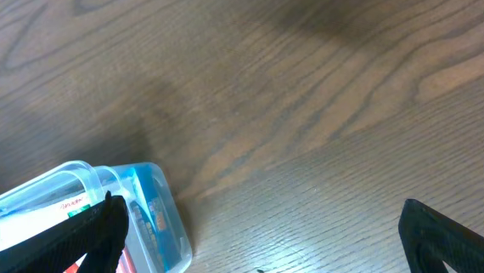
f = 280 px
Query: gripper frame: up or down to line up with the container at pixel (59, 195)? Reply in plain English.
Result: Move down.
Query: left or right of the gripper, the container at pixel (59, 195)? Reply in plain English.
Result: Left!
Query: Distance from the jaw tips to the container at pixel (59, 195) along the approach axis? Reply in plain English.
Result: 10.2 cm more.
